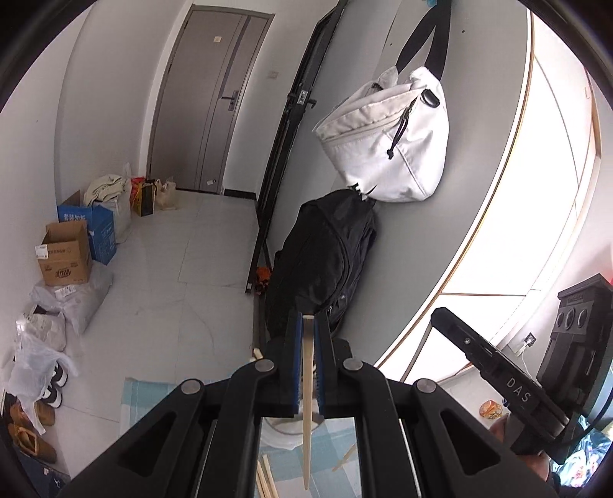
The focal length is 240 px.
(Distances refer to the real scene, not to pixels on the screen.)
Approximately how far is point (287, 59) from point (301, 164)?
157.9 cm

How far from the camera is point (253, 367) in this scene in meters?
0.080

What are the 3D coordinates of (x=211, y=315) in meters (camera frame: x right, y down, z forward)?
(-0.453, 0.256, 1.048)

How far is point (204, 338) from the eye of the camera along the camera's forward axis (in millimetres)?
927

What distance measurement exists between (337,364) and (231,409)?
4.1 cm

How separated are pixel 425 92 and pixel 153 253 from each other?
151.8cm

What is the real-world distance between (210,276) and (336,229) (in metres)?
1.000

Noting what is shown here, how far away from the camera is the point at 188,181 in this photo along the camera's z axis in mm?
2179

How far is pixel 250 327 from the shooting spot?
106.5 cm

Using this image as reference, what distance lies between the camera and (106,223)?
3.047 ft

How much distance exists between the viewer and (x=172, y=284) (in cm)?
111.3

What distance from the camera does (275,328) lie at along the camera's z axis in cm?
66.2

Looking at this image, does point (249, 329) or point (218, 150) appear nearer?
point (249, 329)

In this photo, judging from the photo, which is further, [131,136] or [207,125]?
[207,125]

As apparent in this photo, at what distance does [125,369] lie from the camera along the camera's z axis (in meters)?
0.642

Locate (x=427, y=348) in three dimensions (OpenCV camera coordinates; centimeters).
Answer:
(33.2, 23.8, 55.4)

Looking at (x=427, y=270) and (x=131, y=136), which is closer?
(x=427, y=270)

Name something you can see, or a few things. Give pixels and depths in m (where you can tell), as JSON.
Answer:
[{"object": "checked cloth", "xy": [141, 395], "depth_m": 0.302}, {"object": "white bag", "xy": [386, 134], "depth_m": 0.298}, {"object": "black backpack", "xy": [325, 260], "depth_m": 0.489}, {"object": "bright window", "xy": [536, 230]}, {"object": "pale wooden chopstick", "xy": [306, 413]}, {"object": "utensil holder", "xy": [282, 430], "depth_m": 0.267}]
